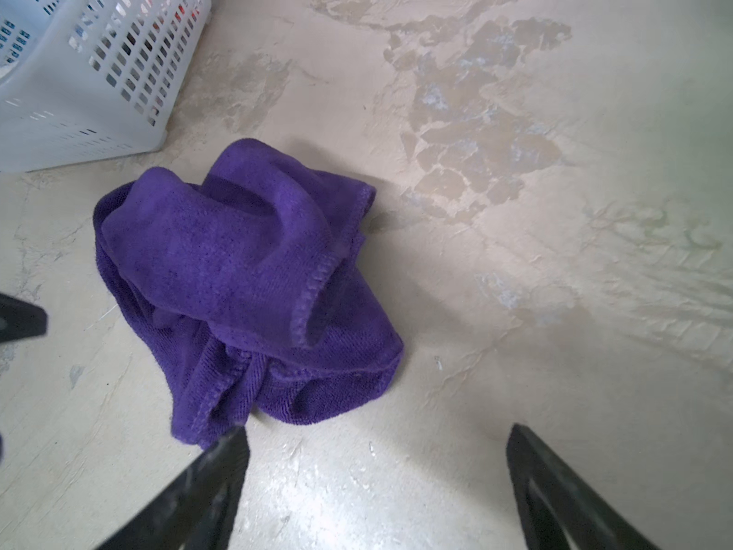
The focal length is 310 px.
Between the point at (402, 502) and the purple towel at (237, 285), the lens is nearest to the purple towel at (237, 285).
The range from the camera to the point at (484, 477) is 0.14 meters.
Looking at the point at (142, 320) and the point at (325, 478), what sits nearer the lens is the point at (325, 478).
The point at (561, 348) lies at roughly 0.14 meters from the camera.
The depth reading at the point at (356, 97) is 0.24 meters.
